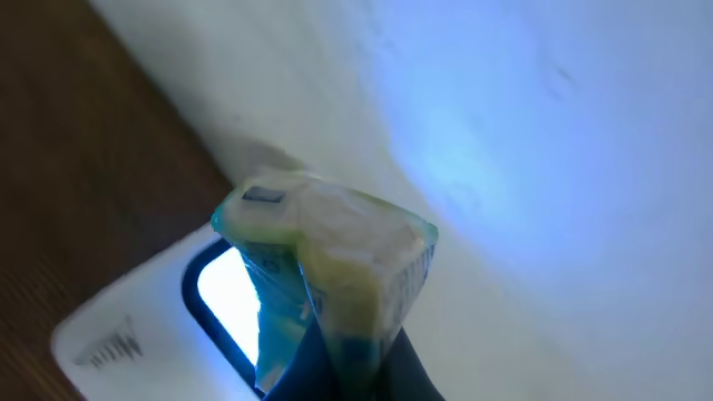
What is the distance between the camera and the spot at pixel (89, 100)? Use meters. 0.216
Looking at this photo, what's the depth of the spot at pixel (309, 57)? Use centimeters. 21.6
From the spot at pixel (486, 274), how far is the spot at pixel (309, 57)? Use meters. 0.174
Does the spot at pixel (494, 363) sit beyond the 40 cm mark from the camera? nope
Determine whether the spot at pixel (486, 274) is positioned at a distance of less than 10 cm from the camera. nope
